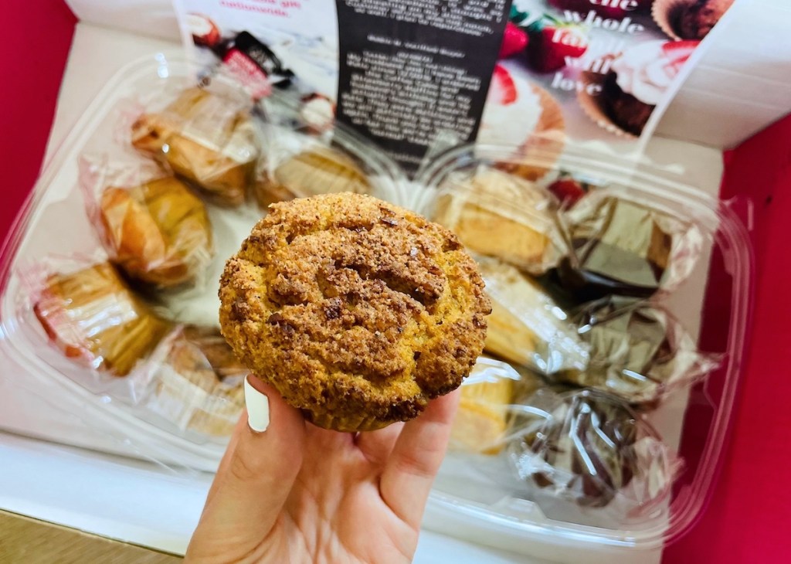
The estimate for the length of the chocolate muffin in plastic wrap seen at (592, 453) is 3.5 inches.
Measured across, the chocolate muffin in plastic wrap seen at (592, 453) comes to 2.4 inches.
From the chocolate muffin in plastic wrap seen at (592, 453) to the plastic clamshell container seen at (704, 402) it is 3.1 inches.
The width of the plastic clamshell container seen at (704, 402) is 8.3 inches.
